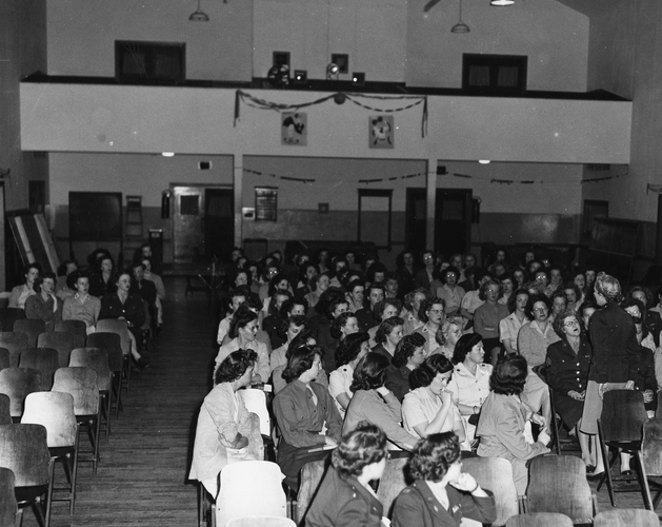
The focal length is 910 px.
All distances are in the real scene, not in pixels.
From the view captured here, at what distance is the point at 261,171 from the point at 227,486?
17.1 meters

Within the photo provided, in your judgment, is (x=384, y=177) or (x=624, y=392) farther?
(x=384, y=177)

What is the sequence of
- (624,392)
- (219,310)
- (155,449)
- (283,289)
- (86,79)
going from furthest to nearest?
(86,79), (219,310), (283,289), (155,449), (624,392)

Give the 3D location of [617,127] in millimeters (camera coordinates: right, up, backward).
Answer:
(5659, 2694, -18028)

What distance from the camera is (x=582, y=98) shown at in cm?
1801

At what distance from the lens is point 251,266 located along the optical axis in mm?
13022

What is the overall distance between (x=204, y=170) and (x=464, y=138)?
653 cm

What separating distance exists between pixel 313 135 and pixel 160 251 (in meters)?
5.10

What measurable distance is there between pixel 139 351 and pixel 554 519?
772 centimetres

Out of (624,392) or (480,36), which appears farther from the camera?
(480,36)

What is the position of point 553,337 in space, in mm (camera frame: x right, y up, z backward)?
(1993, -666, -8157)

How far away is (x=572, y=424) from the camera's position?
7.10 m

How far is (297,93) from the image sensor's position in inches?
693

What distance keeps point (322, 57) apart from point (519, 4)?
4.51 m

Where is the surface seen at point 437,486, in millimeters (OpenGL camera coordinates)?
(450, -943, -3846)

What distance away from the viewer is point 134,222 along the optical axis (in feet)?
69.6

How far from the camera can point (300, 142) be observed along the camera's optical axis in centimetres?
1775

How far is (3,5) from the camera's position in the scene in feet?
48.9

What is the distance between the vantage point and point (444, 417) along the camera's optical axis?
18.1 feet

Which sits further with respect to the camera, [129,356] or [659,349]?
[129,356]

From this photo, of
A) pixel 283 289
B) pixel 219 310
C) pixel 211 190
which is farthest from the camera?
pixel 211 190

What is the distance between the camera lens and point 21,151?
1701 cm

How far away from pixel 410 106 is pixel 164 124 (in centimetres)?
473
